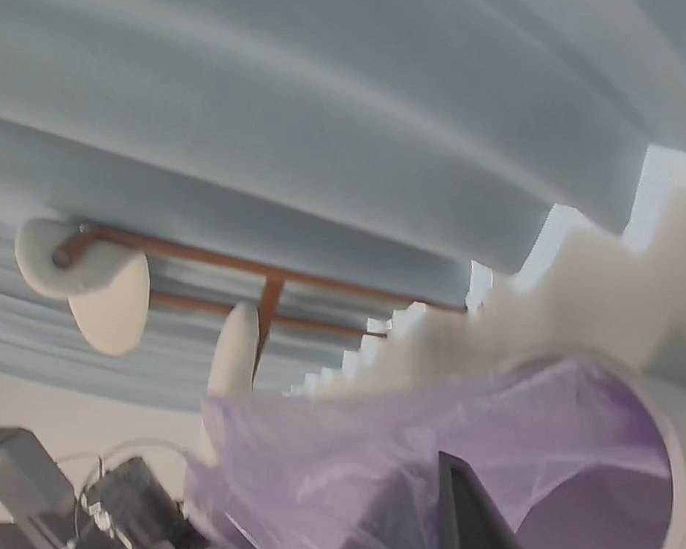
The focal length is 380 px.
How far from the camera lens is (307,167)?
0.44 meters

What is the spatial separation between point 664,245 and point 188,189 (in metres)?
0.66

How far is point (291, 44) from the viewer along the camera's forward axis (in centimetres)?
25.1

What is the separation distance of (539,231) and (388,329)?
1.869 feet

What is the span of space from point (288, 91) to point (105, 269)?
1.145 ft

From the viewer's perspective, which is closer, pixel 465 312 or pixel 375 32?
pixel 375 32

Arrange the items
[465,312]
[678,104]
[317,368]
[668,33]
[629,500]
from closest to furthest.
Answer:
[668,33] → [678,104] → [629,500] → [465,312] → [317,368]

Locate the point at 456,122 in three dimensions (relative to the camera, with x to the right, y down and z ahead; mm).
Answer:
(92, -130, 298)

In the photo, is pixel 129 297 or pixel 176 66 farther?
pixel 129 297

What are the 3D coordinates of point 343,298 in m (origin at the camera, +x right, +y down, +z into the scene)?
(-0.001, 0.056, 0.888)

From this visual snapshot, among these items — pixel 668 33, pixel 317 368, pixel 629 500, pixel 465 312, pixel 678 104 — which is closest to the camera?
pixel 668 33

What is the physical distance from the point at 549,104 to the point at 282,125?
28.3 cm

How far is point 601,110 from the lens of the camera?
33.4 centimetres

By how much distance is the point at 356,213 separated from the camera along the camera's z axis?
1.549ft

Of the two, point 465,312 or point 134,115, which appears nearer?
point 134,115

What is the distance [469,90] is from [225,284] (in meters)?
0.67

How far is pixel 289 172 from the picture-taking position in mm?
433

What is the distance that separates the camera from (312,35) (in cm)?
25.4

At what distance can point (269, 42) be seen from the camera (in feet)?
0.81

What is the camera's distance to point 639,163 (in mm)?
379

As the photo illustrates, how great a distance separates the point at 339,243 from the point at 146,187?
296mm

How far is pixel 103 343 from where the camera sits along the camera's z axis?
84.0 centimetres

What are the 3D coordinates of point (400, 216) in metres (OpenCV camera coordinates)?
(0.074, -0.075, 0.489)
